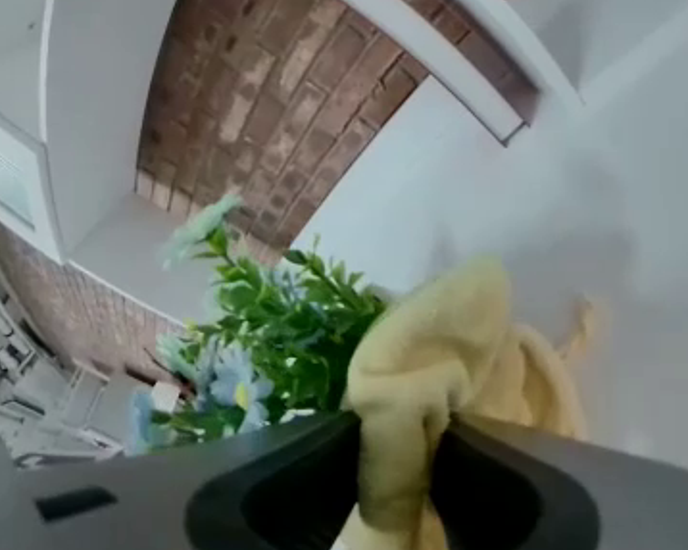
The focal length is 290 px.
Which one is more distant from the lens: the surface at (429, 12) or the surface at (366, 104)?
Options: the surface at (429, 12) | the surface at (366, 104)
the surface at (366, 104)
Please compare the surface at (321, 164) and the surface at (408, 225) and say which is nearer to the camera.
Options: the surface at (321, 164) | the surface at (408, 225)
the surface at (408, 225)
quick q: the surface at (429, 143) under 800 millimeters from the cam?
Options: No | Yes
Yes
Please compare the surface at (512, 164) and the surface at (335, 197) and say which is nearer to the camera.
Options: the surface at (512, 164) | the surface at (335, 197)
the surface at (512, 164)
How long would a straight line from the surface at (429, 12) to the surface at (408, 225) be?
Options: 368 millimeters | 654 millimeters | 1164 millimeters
368 millimeters
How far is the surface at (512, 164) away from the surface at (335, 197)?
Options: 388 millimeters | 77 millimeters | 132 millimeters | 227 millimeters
388 millimeters
